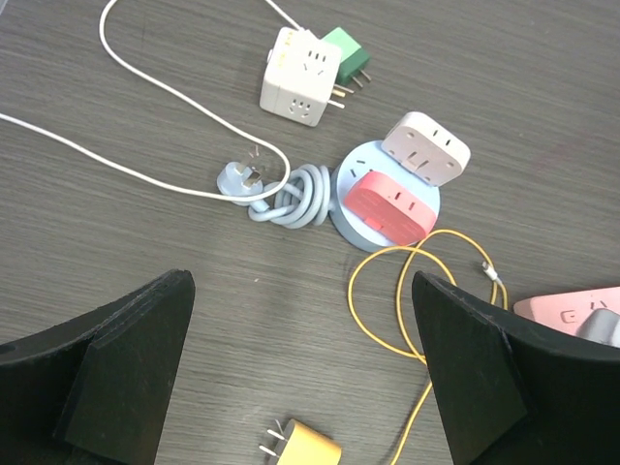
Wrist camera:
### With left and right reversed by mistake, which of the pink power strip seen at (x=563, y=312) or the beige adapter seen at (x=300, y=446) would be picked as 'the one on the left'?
the pink power strip

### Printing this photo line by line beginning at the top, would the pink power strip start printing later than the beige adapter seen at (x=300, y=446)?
no

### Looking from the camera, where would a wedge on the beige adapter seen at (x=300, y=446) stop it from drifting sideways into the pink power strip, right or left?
right

